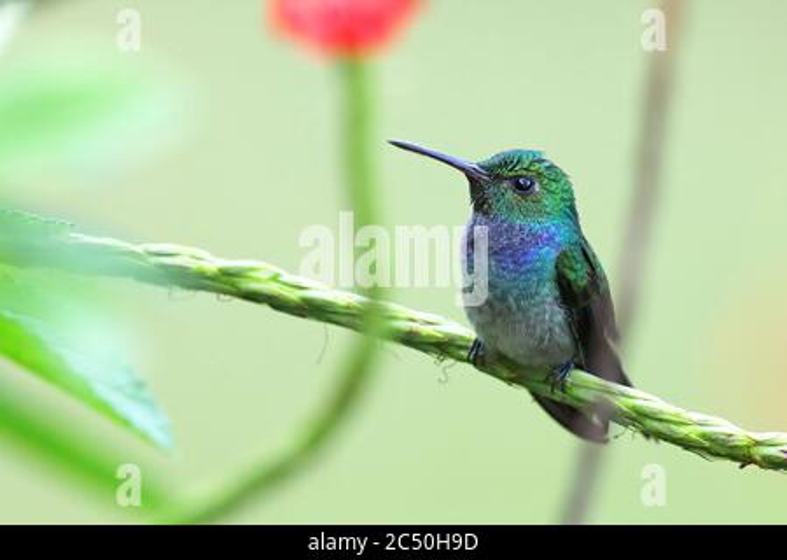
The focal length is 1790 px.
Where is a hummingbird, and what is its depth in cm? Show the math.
Location: (537, 277)
Opposite edges: (492, 158), (597, 441)
Size in the image = √((597 - 492)² + (441 - 158)²) = 302 px
True size ≈ 5.6 cm
Distance = focal length · true size / size in the image = 1790 · 5.6 / 302 = 33.2 cm
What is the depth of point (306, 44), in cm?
18.1
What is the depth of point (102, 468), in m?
0.159
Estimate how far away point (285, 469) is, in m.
0.179
